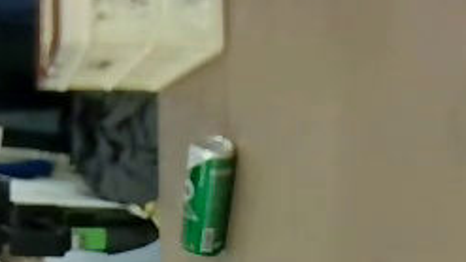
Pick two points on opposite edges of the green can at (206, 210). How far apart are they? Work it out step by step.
Physical size ≈ 14.2 cm
Edge pixels: (202, 255), (214, 137)
Size in pixels = √((214 - 202)² + (255 - 137)²) = 119 px
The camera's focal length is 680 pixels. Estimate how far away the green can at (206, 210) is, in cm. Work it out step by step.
Depth = focal length · physical size / size in pixels = 680 · 14.2 / 119 = 81.1 cm
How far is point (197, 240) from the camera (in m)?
0.812
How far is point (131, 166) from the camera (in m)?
1.991
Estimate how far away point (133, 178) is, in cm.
200.6
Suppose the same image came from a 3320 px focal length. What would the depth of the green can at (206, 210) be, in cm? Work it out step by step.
Depth = focal length · physical size / size in pixels = 3320 · 14.2 / 119 = 396.2 cm
